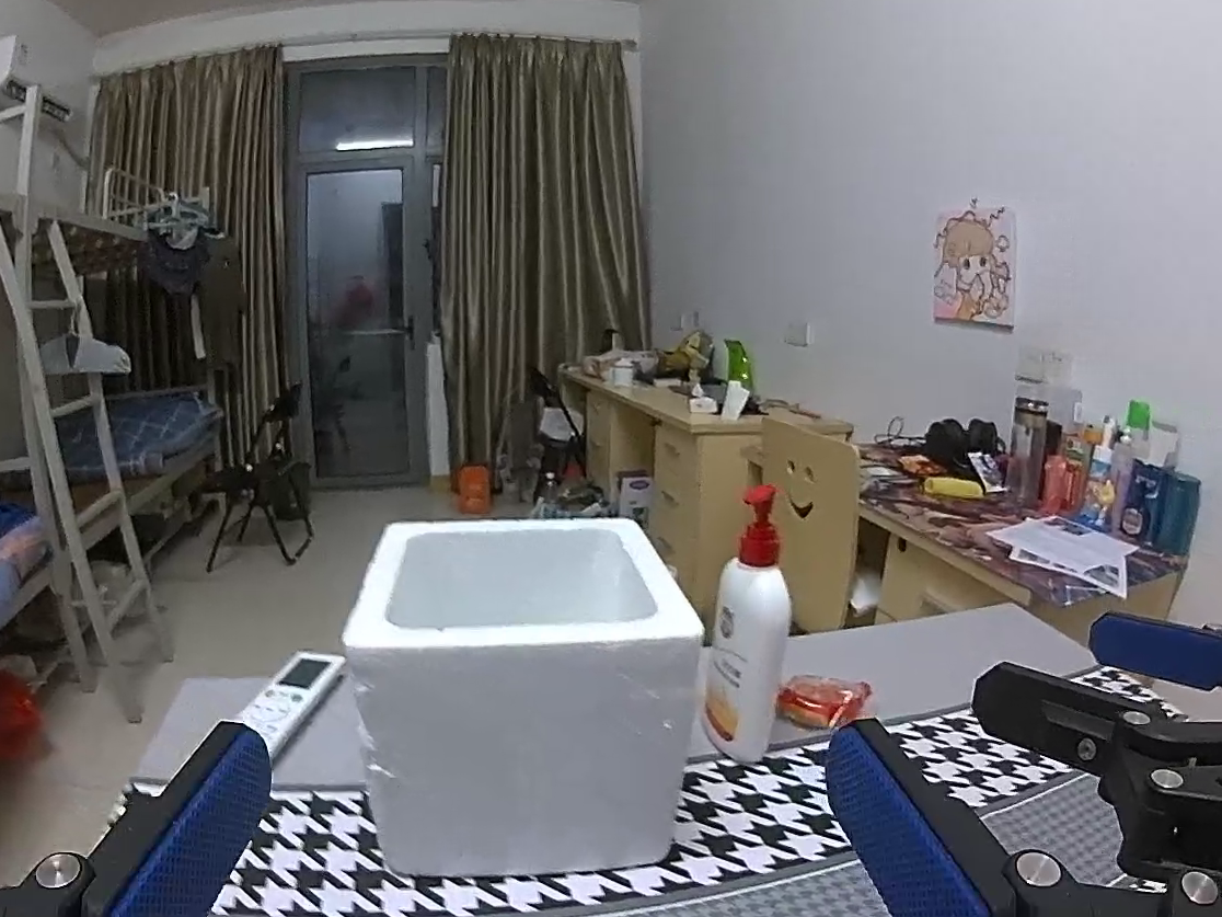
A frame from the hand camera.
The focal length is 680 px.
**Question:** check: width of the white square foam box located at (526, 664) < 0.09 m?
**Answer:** No.

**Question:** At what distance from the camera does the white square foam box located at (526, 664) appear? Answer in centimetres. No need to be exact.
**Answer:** ~31 cm.

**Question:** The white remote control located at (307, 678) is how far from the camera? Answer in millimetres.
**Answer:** ~537 mm.

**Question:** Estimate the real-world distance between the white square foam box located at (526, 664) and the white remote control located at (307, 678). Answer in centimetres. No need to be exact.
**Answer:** ~30 cm.

